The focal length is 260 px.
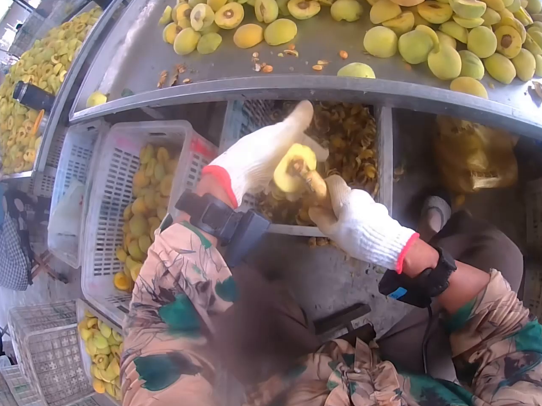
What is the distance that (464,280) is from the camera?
210 millimetres

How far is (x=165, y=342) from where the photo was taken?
20.2 cm

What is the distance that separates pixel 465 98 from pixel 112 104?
60.1 centimetres

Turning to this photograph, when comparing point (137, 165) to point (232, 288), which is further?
point (137, 165)

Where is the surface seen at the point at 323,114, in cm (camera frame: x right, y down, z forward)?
(14.8, -26.2, 72.7)

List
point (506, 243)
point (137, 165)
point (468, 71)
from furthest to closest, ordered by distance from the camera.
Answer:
point (137, 165) → point (468, 71) → point (506, 243)

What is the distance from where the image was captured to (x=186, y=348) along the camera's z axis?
8.56 inches

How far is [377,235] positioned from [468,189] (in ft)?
1.597

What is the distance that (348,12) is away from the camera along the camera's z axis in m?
0.356

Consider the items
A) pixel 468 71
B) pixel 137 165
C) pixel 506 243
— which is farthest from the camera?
pixel 137 165

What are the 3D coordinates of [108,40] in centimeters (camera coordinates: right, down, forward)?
(-50.6, -48.0, 55.2)

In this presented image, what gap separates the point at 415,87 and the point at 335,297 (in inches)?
22.52

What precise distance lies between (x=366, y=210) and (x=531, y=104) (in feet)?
1.241

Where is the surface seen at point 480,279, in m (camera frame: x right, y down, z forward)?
(0.223, 0.082, 0.205)

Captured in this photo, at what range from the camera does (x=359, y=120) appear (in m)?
0.677

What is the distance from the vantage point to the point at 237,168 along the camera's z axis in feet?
0.887

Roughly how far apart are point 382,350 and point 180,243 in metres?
0.365

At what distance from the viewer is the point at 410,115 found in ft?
2.112

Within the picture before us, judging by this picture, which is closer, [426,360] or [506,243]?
[506,243]

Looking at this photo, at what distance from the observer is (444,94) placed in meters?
0.257

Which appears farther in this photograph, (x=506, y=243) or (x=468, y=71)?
(x=468, y=71)

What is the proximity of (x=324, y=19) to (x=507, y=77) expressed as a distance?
34.6 cm

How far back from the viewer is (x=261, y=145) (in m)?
0.275
